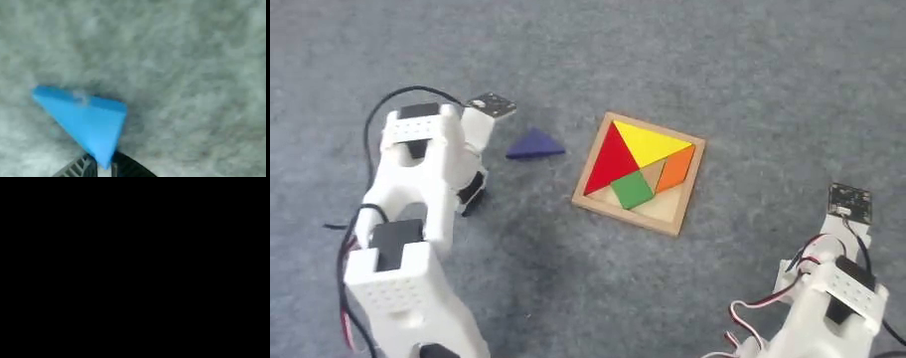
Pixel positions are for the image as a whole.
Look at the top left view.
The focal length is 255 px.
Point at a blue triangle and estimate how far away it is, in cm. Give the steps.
Pixel: (85, 118)
Opposite edges: (67, 132), (101, 97)
Size in pixels = √((101 − 67)² + (132 − 97)²) = 49 px
Real size ≈ 1.9 cm
Depth = focal length × real size ÷ size in pixels = 255 × 1.9 ÷ 49 = 9.9 cm
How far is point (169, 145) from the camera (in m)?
0.110
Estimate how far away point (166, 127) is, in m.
0.105
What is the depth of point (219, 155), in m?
0.118
